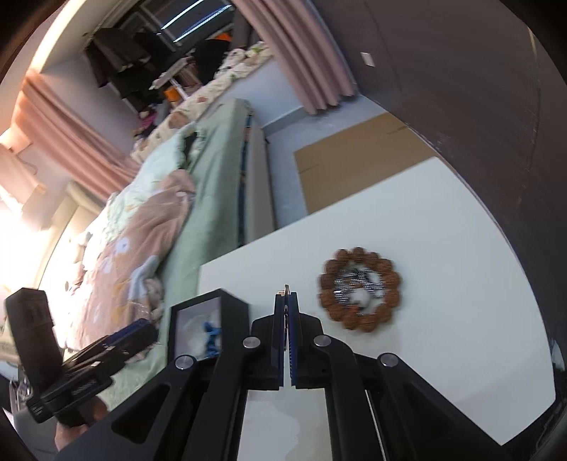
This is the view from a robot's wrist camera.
1. What distance is the box at <230, 301> from the camera at? Report lengths in inches. No need to be exact. Don't use digits.
ten inches
2. Let me know the depth of pixel <372, 315>. Report lengths in inches. No need to be exact. Don't use digits.
seven inches
3. Where along the depth axis is pixel <308, 157>, counting from the camera? Report lengths in inches. No need to be exact. Don't use digits.
forty-eight inches
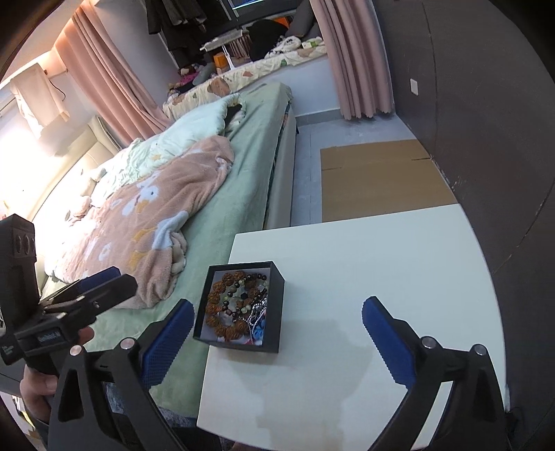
4. What distance is pixel <119, 104> from the camera at? Report lengths in inches. No need to be exact. Don't use digits.
fifty-three inches
5. Let me know the depth of pixel <323, 195>. Report lengths in inches. No need to be exact. Don't use digits.
forty-two inches
6. Where along the depth axis is the jewelry at <239, 305>, counting from the camera? Report lengths in inches. No need to be exact. Don't use digits.
twelve inches
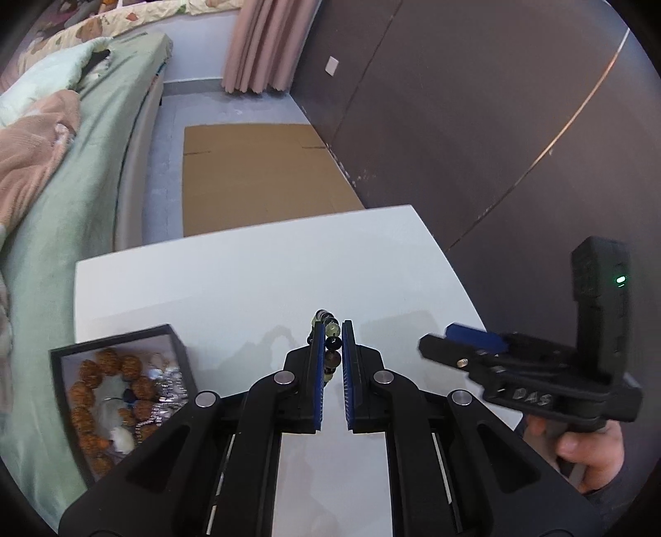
7. What distance is pixel <333, 258> from the camera at? Report lengths in inches. No need to be exact. Don't use digits.
eleven inches
8. Let me know the depth of pixel <411, 153>. Report lengths in inches. No need to be exact. Don't use digits.
thirty inches
9. Where along the depth axis is pixel <467, 384>, counting from the camera? Report lengths in inches. No need to be exact. Don't use digits.
ten inches
